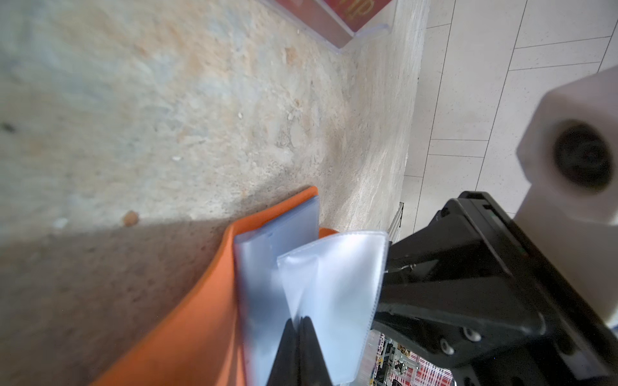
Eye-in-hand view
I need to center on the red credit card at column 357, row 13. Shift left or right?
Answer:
I'd say right.
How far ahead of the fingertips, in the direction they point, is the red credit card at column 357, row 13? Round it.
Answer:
Looks like 0.07 metres.
